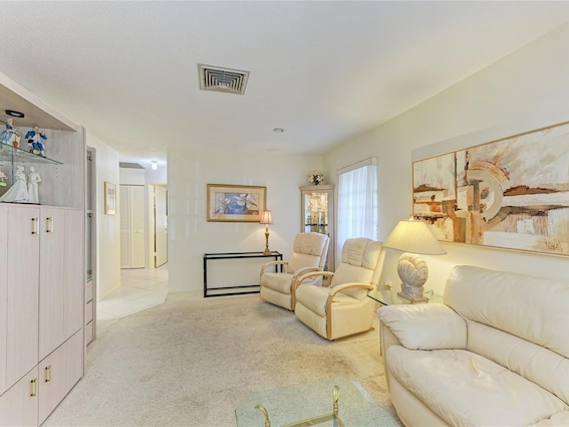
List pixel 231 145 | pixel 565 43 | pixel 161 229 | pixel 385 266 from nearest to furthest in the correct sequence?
1. pixel 565 43
2. pixel 385 266
3. pixel 231 145
4. pixel 161 229

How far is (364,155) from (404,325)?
8.66 ft

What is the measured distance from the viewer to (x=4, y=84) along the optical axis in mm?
1393

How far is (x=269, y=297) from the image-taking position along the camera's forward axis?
379cm

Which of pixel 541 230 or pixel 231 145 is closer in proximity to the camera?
pixel 541 230

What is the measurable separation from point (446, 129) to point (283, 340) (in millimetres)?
2611

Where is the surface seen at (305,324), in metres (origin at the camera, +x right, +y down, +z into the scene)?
(0.24, 1.27, 3.05)

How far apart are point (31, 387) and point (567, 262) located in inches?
131

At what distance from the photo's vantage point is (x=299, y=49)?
1871 millimetres

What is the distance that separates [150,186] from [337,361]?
5.97m

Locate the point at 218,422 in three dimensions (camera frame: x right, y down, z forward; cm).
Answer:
(-42, 131, 166)

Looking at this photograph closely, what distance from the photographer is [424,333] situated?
5.58ft

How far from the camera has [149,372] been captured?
2.19m

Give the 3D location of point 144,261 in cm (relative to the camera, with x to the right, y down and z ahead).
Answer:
(-351, 120, 655)

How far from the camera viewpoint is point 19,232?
152 centimetres

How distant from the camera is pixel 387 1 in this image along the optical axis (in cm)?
145

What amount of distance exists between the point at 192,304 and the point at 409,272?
3.01 meters

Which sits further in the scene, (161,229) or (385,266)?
(161,229)

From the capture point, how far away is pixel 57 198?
2.05 meters

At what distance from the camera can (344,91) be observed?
2.50 m

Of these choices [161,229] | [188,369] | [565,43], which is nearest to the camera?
[565,43]

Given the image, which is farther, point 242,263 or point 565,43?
point 242,263

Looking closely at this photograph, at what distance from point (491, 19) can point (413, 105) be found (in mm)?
1252
